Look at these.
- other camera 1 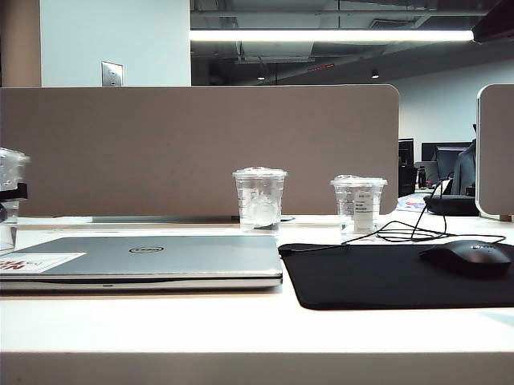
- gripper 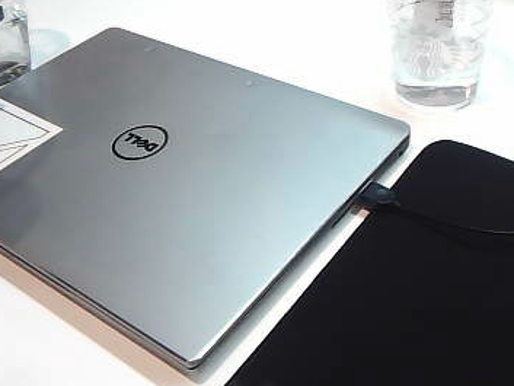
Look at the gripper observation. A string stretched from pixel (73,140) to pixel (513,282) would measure 32.2 centimeters.
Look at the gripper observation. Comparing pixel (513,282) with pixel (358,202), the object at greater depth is pixel (358,202).
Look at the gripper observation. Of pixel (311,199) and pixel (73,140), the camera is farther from pixel (73,140).
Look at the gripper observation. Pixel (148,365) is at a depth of 36.7 centimeters.
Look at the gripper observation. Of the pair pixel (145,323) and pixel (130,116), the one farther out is pixel (130,116).
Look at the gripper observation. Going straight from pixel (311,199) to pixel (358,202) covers 3.3 centimeters.
